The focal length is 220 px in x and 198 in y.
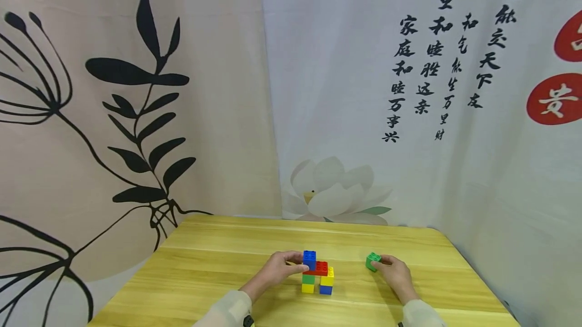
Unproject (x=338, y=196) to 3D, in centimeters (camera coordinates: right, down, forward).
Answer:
(15.9, 13.0, 79.0)

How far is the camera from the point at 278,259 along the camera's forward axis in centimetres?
52.1

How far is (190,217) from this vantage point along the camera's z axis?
846 millimetres

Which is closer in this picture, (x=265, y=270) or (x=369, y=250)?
(x=265, y=270)

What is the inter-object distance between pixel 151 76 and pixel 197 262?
0.606m

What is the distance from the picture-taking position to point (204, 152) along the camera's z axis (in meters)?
0.738

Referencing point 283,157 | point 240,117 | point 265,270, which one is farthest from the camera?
point 283,157

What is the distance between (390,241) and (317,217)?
269 mm

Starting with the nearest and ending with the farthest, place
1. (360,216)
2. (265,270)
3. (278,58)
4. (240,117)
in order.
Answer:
(265,270) → (278,58) → (240,117) → (360,216)

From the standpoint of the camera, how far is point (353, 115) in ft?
2.172

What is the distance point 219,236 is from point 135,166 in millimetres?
362

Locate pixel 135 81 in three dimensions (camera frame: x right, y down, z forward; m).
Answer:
(-0.423, -0.243, 0.578)

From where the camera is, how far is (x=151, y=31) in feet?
1.846

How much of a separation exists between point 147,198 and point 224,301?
1.412 ft

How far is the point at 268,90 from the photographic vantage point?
2.011 ft

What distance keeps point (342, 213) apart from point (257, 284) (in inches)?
17.84

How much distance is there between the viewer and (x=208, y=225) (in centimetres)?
80.9

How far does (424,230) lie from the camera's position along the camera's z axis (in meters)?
0.812

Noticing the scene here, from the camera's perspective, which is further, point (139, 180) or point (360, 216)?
point (360, 216)

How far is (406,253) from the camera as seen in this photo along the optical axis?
2.252ft

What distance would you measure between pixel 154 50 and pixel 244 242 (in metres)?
0.686

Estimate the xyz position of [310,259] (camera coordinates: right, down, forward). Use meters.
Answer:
(0.037, 0.257, 0.526)

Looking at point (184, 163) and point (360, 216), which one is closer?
point (184, 163)
